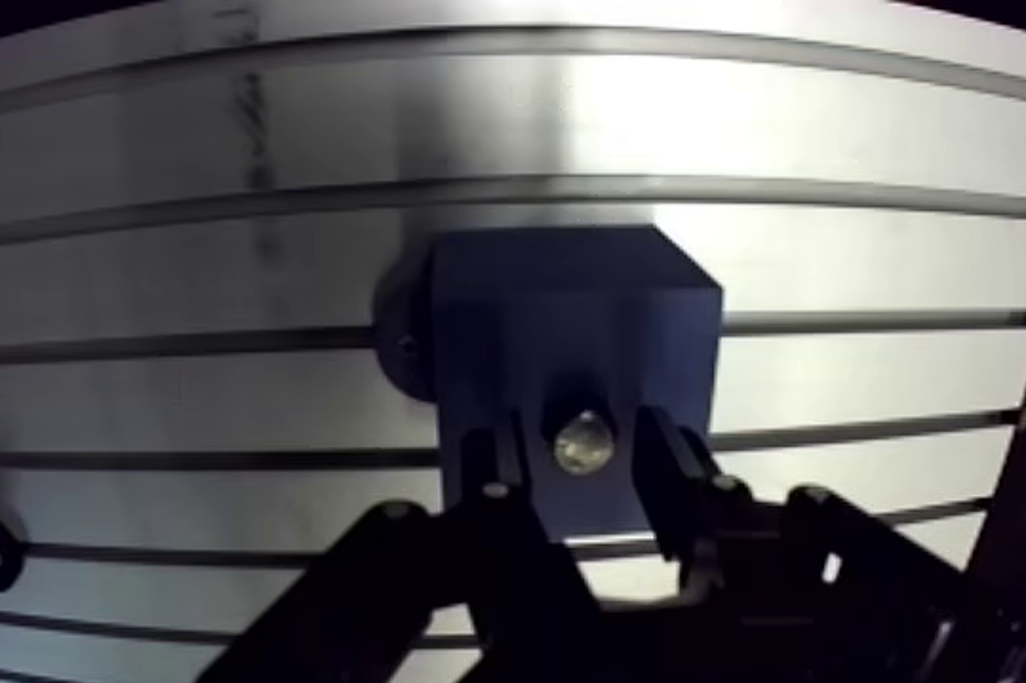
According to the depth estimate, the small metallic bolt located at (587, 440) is 7 inches from the camera.
